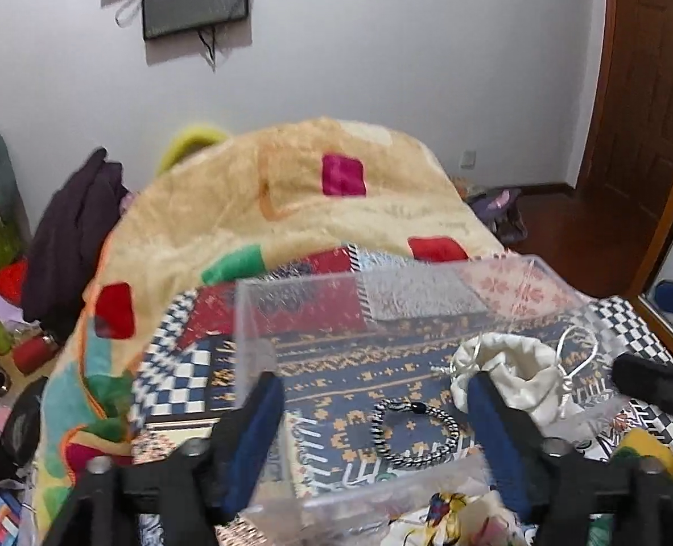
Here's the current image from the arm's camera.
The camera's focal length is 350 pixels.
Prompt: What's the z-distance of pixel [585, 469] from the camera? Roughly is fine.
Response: The camera is 5cm from pixel [585, 469].

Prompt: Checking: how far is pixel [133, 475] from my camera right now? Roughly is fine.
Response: I'd say 7cm.

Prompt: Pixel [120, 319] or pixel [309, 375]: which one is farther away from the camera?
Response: The farther one is pixel [120, 319].

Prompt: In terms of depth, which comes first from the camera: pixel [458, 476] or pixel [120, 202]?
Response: Going with pixel [458, 476].

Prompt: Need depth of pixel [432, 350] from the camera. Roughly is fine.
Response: I'd say 29cm.

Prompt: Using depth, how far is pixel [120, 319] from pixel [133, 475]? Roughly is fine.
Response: I get 50cm.

